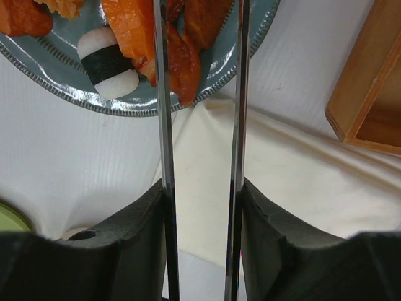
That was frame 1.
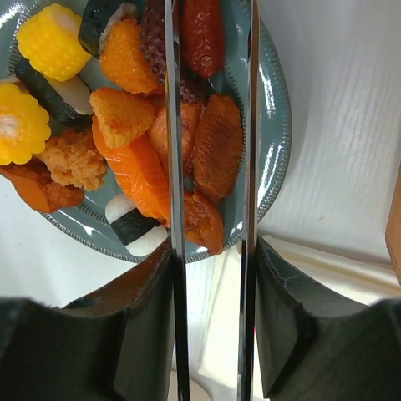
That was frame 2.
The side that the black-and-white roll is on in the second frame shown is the left.
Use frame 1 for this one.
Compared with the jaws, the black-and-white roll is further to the left in the image.
